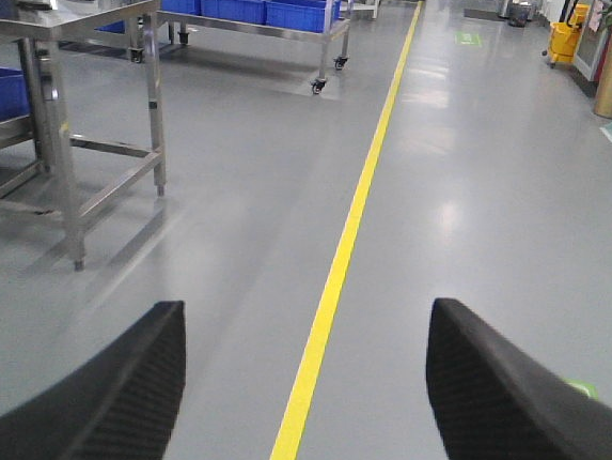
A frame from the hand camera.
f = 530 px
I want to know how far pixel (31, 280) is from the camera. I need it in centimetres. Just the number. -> 171.8
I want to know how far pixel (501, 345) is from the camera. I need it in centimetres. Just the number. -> 9.8
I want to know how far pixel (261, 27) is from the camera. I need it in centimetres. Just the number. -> 360.2
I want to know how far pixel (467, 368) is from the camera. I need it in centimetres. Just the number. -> 9.8
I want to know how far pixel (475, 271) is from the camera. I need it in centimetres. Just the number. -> 197.5
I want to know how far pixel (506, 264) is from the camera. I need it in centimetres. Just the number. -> 202.8
